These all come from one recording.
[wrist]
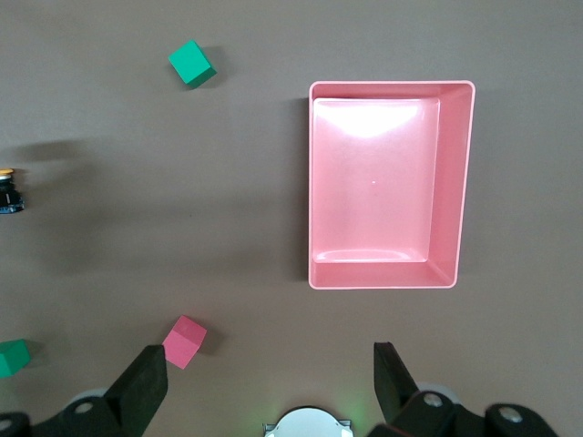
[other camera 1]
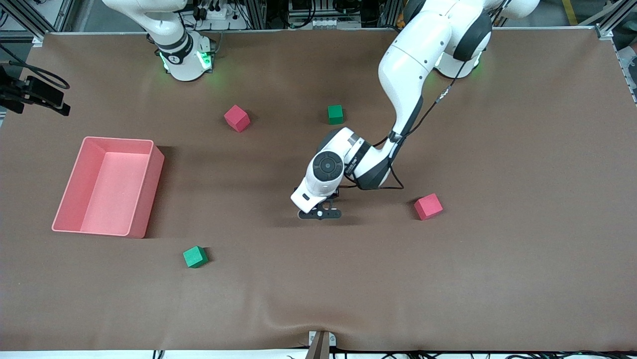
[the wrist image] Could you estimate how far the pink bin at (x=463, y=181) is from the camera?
544 mm
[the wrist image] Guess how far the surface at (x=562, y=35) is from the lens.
577 mm
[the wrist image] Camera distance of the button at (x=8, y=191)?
624 mm
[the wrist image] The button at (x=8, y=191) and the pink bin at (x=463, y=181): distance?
777 mm
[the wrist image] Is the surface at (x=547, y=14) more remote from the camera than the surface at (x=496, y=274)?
no
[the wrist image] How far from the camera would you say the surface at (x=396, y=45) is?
583 mm
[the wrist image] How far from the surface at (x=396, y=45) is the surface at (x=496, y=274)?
462 mm
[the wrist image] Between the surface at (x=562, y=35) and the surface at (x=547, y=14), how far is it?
45 mm
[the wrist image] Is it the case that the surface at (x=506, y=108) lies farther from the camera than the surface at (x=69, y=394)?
no
